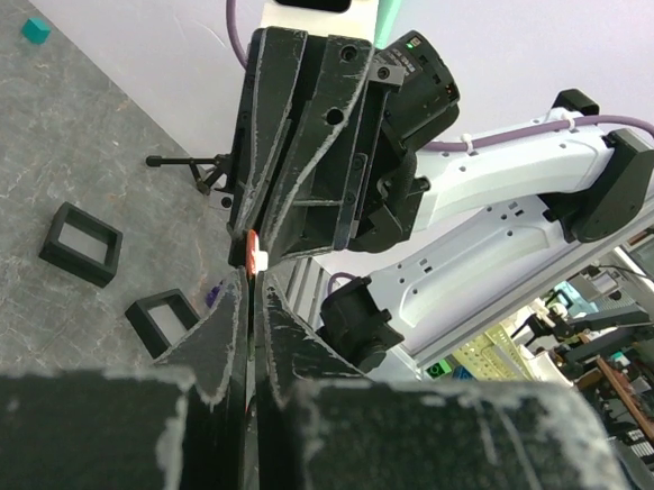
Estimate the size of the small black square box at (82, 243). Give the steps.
Actual size ~ 7.1 cm
Endpoints: (50, 228), (117, 261)
Apparent size = sqrt((117 - 50)**2 + (261 - 228)**2) = 75 px
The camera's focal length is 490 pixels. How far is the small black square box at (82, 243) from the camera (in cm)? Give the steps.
Depth = focal length * actual size / apparent size = 490 * 7.1 / 75 = 46.4 cm
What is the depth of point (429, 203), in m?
0.380
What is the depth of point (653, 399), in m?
3.430
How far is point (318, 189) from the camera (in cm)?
23.9
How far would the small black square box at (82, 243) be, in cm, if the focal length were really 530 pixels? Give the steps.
Depth = focal length * actual size / apparent size = 530 * 7.1 / 75 = 50.2 cm
